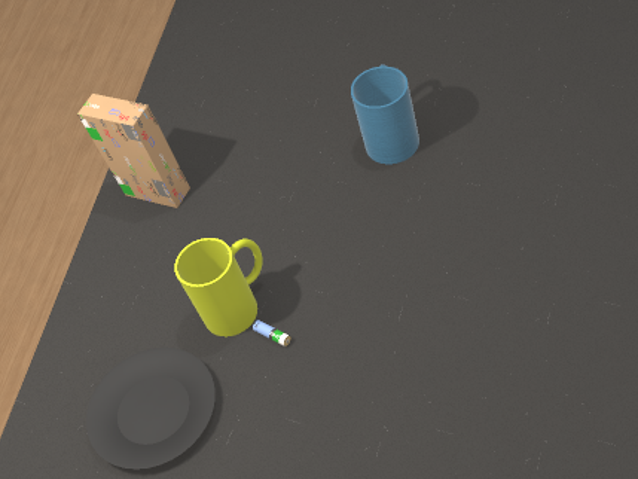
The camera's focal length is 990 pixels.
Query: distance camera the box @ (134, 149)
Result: 131.6 centimeters
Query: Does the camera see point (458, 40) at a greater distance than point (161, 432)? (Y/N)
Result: Y
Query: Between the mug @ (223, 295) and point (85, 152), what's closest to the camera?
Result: The mug @ (223, 295)
